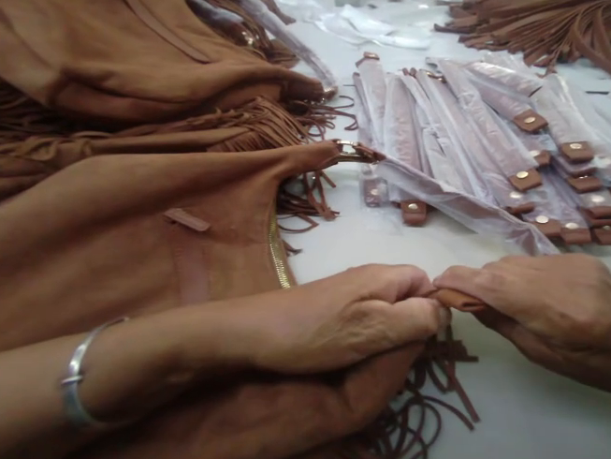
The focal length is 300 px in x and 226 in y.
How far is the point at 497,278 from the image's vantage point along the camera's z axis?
0.441 feet

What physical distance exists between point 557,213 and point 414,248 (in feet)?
0.45

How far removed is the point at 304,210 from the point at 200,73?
0.21 metres

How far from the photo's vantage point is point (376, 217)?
0.946 ft

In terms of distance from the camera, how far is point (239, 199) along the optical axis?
10.59 inches

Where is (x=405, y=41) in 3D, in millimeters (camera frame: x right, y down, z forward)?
(212, -553, 556)

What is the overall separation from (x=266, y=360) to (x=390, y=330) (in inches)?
2.14

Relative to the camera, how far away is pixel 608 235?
0.686ft

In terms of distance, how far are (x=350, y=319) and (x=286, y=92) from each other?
0.38 metres

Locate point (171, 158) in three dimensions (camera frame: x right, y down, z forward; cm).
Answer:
(-10.2, -7.7, 26.2)

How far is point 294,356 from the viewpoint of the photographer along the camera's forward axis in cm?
14.2

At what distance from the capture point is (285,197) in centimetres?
32.2

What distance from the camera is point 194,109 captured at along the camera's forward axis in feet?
0.99

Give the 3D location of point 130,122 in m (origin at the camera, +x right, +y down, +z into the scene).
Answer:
(-0.153, -0.132, 0.302)

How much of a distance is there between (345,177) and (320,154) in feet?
0.22

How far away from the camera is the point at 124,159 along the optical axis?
0.26 metres

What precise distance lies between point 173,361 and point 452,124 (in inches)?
13.88

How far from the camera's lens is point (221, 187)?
0.27 meters
